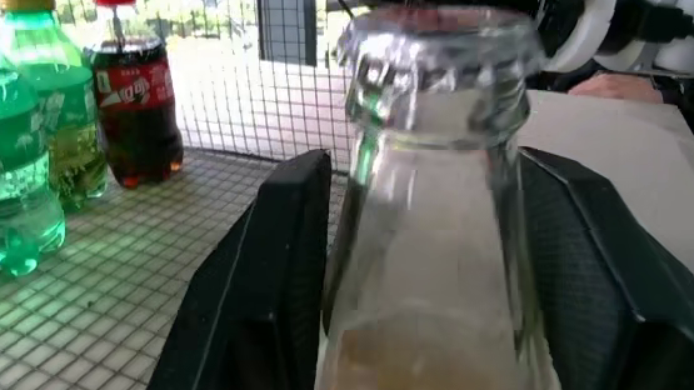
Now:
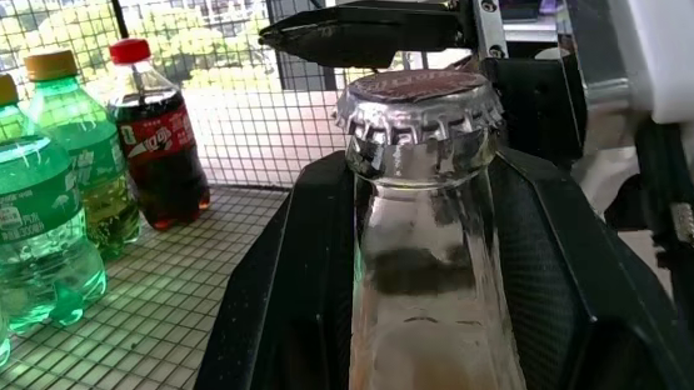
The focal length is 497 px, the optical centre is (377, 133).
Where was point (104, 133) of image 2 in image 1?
[78, 77]
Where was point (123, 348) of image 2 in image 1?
[78, 305]
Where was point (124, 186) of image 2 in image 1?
[94, 137]
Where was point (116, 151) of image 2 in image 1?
[90, 99]
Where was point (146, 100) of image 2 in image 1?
[126, 48]
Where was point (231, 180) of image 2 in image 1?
[207, 144]
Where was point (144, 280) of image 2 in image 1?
[106, 237]
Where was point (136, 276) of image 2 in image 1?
[99, 232]
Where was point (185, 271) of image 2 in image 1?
[151, 232]
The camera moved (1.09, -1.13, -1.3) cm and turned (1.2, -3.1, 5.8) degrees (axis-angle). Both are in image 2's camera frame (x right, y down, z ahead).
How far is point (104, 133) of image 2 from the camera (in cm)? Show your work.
Same point in image 1: (78, 77)
Lens distortion: small
Corrected for the turn = (78, 77) rotated by (-1.2, 3.1, -5.8) degrees = (110, 117)
Shift in y = 117 - 133 = -16 px
Pixels from centre = 117 - 133 = -16 px
Depth = (focal length * move down - pixels from centre * move ahead) / shift = (497 * (-1.13) - (-16) * (-1.3)) / (-16) = (-561.61 - 20.8) / (-16) = -582.41 / (-16) = 36.4 cm
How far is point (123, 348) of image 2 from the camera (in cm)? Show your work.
Same point in image 1: (78, 305)
Lens distortion: small
Corrected for the turn = (78, 305) rotated by (-1.2, 3.1, -5.8) degrees = (130, 339)
Shift in y = 339 - 348 = -9 px, too small to triangulate
Estimated depth ~ 29.2 cm
